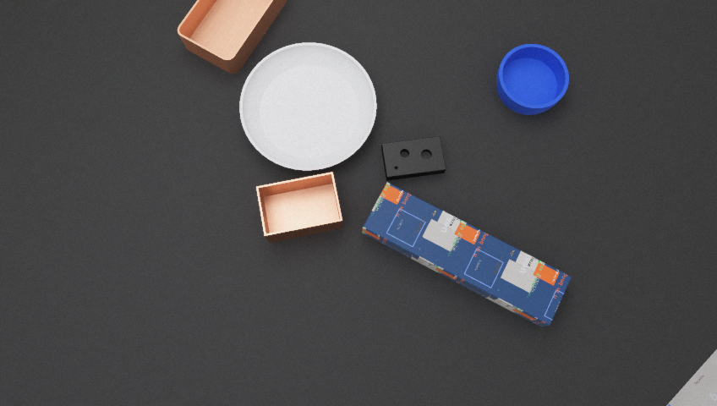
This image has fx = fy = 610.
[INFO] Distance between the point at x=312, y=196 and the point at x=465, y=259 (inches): 7
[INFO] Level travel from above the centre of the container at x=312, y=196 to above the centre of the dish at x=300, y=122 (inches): 4
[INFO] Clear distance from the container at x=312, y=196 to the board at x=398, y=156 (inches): 2
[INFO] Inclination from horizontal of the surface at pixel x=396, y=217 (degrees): 0
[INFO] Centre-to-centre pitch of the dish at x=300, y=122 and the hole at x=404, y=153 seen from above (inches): 5
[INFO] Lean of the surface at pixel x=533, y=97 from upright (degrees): 90
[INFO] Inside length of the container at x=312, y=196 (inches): 3
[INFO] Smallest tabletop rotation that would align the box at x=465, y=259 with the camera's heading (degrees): 64
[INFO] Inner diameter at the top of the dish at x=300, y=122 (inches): 6
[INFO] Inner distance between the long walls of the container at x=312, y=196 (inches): 2
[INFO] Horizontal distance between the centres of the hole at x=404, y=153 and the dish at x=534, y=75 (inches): 7
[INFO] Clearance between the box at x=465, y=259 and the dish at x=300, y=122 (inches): 2
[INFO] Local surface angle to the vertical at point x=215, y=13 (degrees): 90
